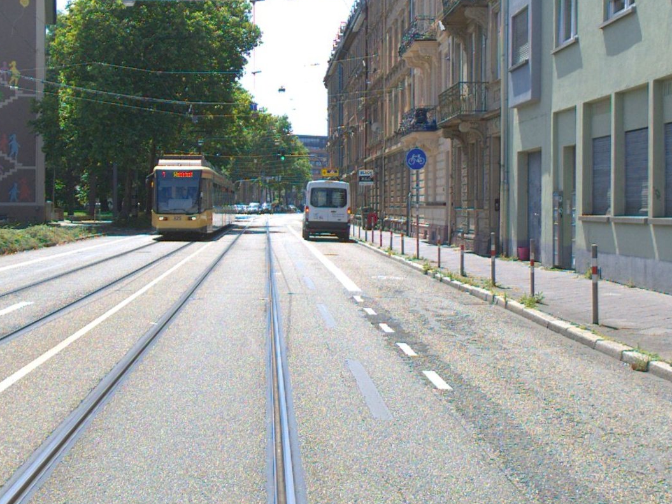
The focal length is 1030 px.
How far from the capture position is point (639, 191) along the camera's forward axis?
19629 millimetres

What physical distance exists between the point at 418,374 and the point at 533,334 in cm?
408

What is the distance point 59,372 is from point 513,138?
68.4 feet

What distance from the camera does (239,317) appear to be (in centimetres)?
1446

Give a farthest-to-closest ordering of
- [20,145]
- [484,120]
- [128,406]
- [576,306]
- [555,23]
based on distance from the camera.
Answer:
[20,145], [484,120], [555,23], [576,306], [128,406]

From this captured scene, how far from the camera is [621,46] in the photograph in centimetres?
1995

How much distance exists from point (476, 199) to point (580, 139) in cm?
1095

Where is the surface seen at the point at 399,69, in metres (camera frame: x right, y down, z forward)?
(3.22, -8.77, 51.78)

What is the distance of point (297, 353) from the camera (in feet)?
35.3

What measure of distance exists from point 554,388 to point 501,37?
21.4 metres

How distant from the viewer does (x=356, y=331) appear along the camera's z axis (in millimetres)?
13101

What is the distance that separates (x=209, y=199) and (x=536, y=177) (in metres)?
20.6

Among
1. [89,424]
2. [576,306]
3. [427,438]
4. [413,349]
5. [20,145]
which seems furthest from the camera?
[20,145]

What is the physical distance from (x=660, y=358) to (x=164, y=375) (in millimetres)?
5034

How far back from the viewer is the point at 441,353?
37.4 feet

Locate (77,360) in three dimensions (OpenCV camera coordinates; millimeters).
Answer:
(-2514, 1012, 9952)

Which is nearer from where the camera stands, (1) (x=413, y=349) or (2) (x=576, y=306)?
(1) (x=413, y=349)

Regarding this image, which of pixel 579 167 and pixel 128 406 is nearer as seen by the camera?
pixel 128 406

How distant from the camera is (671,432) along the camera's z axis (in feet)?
24.9

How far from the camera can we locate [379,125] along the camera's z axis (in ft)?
197

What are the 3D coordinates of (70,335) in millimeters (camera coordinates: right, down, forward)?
(-3090, 926, 11888)

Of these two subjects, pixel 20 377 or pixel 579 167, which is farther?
pixel 579 167

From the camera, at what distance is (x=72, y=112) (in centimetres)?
5942
